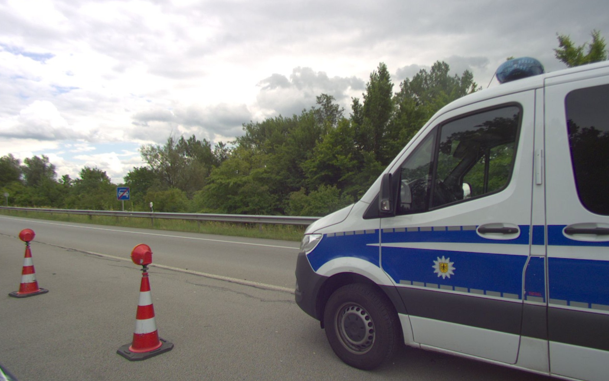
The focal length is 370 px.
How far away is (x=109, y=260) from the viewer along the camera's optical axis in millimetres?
9095

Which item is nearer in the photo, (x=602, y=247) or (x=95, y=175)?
(x=602, y=247)

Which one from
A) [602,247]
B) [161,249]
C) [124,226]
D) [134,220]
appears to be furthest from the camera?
[134,220]

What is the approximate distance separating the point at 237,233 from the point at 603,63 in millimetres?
14828

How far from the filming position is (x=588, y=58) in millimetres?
2350

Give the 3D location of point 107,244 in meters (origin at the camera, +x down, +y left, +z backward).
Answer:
(1.77, 6.62, -12.32)

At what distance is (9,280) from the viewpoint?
268 inches

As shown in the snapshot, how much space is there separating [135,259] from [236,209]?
1244cm

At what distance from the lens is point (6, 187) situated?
6992cm

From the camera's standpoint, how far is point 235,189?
2265 centimetres

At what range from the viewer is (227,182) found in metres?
20.9

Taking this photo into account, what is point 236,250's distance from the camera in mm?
10682

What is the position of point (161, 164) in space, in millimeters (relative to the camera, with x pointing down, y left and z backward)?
(-3380, 19486, -50085)

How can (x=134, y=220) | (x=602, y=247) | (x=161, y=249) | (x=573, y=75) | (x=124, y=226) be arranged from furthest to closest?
1. (x=134, y=220)
2. (x=124, y=226)
3. (x=161, y=249)
4. (x=573, y=75)
5. (x=602, y=247)

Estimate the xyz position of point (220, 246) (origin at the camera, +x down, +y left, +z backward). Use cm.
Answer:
(170, 267, -1162)

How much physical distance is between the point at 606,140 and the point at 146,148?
55.0 metres

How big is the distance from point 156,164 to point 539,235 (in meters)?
53.9

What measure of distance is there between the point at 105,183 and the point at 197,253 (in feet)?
165

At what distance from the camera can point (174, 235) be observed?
1519 centimetres

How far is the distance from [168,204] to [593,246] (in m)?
28.0

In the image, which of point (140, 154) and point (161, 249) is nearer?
point (161, 249)

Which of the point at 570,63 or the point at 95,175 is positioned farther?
the point at 95,175

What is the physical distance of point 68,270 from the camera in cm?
782
